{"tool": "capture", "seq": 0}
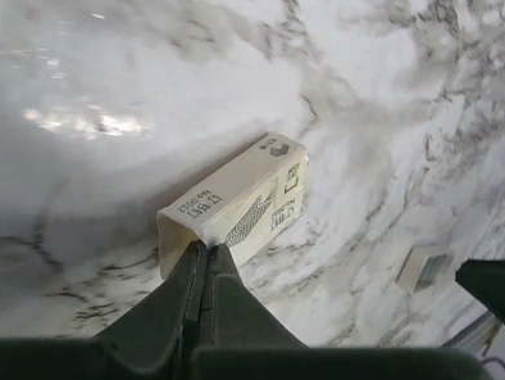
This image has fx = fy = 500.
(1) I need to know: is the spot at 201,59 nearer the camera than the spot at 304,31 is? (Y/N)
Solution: Y
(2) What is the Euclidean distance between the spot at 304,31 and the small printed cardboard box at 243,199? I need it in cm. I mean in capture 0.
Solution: ~6.0 centimeters
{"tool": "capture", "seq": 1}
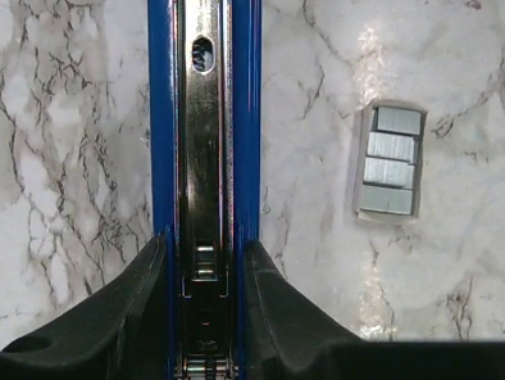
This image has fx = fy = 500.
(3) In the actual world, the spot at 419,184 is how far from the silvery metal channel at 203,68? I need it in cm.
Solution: ~15.5 centimeters
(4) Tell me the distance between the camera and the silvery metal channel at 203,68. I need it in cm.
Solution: ~13.5 centimeters
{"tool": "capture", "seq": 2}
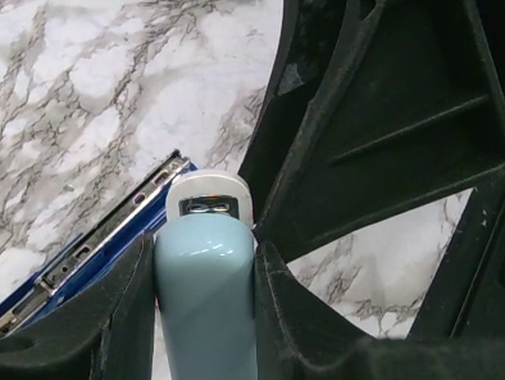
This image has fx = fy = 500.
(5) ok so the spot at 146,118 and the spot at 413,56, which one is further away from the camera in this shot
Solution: The spot at 146,118
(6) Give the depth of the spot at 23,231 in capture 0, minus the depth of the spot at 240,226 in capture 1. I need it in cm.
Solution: -3.3 centimeters
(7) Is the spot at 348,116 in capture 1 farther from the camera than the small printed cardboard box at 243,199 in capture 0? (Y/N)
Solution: Y
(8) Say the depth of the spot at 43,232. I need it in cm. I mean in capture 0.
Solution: ~12.4 centimeters
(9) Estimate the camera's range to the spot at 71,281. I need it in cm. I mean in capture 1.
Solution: ~24.9 centimeters
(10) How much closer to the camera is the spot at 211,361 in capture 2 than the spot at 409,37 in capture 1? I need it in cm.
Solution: 12.0 centimeters
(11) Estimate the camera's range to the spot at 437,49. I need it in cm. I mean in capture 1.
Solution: ~26.8 centimeters
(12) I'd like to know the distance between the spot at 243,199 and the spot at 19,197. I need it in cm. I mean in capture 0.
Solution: ~6.2 centimeters
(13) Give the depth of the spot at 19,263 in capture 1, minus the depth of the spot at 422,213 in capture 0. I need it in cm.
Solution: -8.6 centimeters
